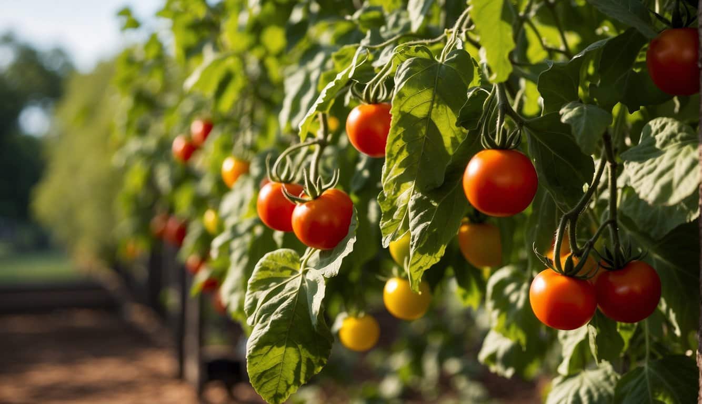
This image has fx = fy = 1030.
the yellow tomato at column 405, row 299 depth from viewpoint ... 104.6 cm.
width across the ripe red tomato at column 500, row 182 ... 5.7 cm.
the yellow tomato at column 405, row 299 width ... 4.9 cm.
